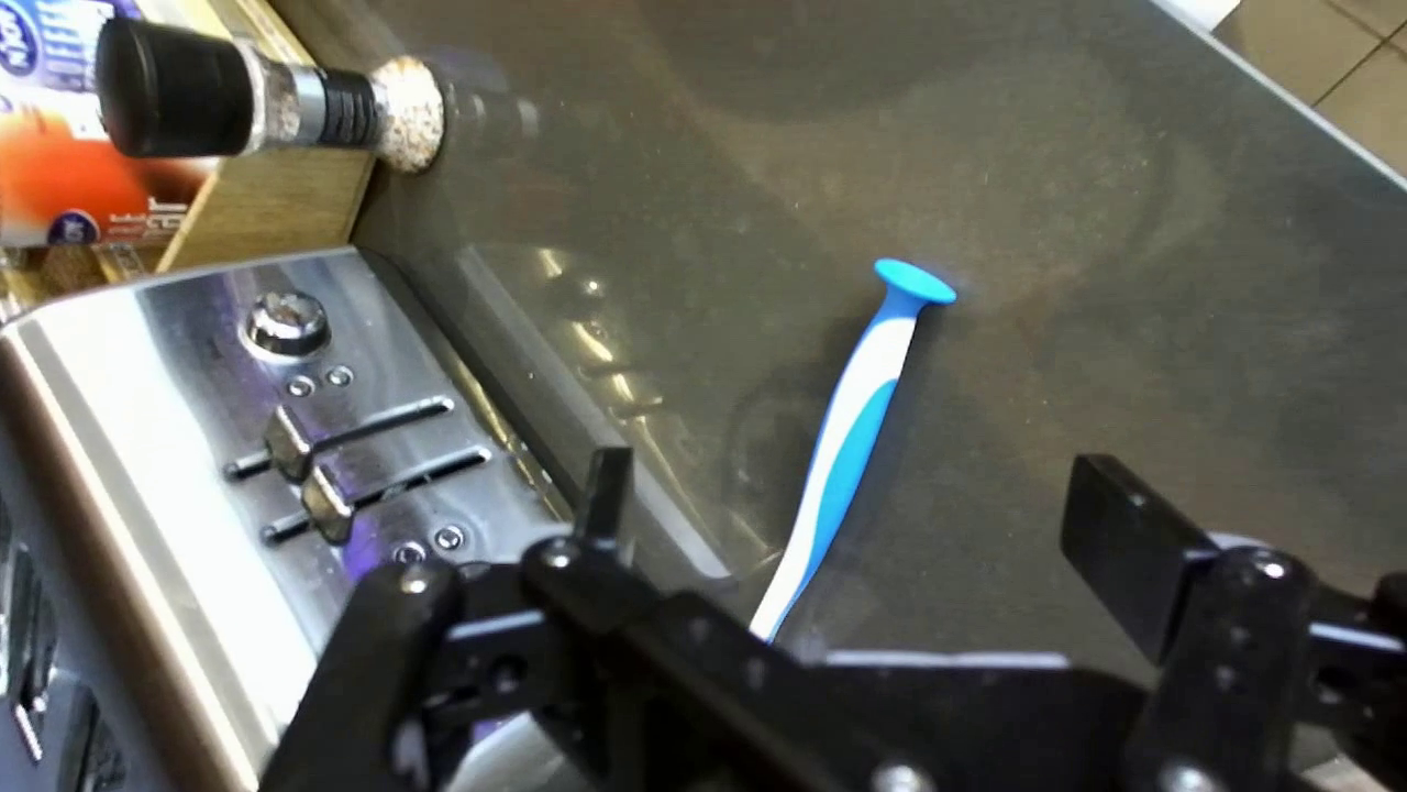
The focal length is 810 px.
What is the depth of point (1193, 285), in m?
0.248
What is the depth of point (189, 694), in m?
0.292
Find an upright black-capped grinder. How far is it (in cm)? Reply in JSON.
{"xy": [269, 105], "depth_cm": 37.3}
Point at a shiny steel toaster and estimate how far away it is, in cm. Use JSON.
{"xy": [199, 440], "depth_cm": 34.0}
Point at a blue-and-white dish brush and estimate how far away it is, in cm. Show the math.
Location: (841, 468)
Opposite edges: (811, 578), (919, 267)
Apparent size = √((919 - 811)² + (578 - 267)²) = 329 px
Real size ≈ 13.7 cm
Depth = focal length × real size / apparent size = 810 × 13.7 / 329 = 33.7 cm
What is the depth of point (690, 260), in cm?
36.0
